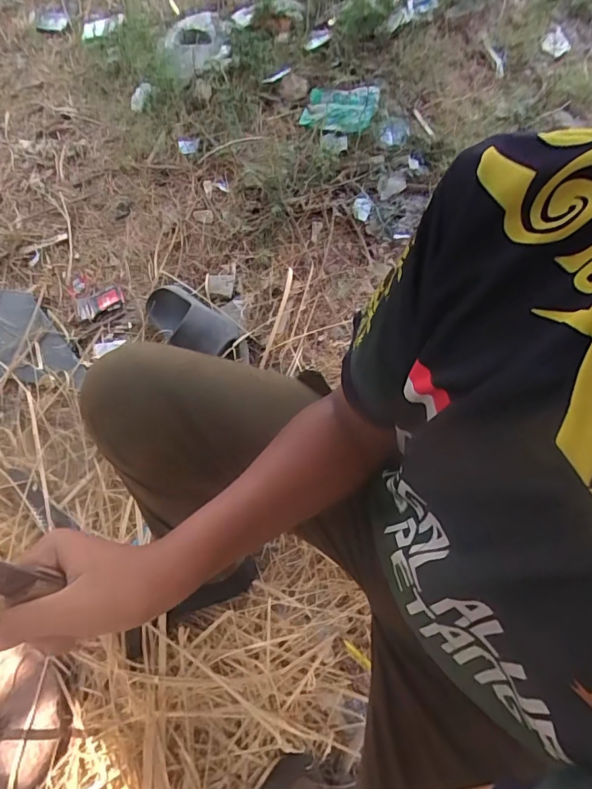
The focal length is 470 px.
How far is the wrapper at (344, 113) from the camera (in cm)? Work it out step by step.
Endpoints: (302, 113), (378, 109)
Physical size ≈ 17.3 cm
Apparent size = √((378 - 302)² + (113 - 109)²) = 76 px
Distance = focal length × physical size / apparent size = 470 × 17.3 / 76 = 107.0 cm
